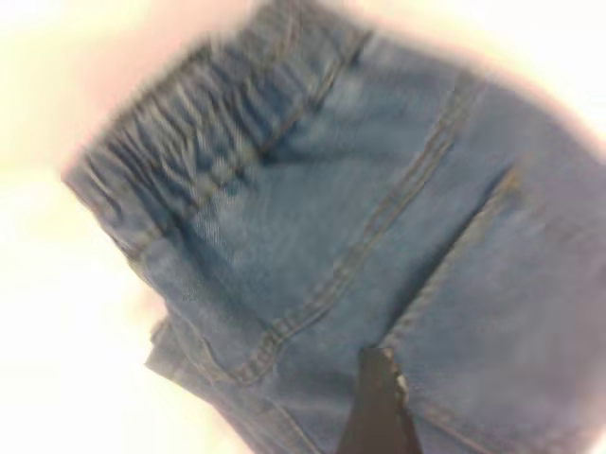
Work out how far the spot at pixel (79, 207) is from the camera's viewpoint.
30.6 centimeters.
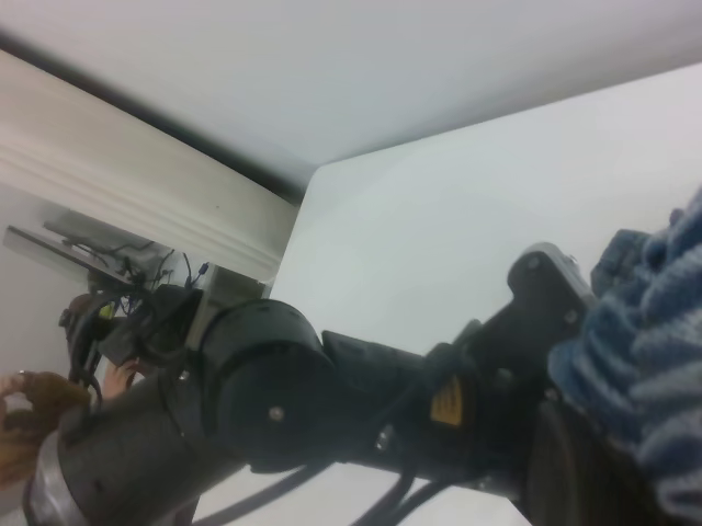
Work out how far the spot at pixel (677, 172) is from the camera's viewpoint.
45.7 centimeters.
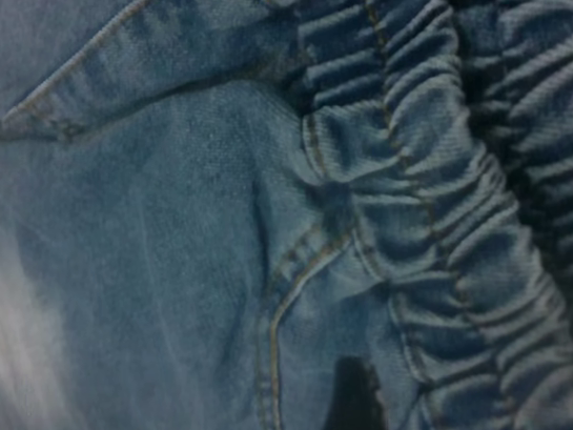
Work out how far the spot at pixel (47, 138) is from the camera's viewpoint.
23.8 centimeters.
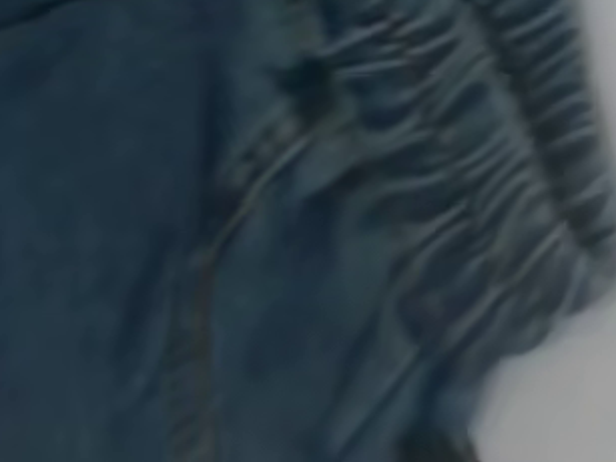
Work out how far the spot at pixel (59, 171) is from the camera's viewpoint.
33.0 centimeters.
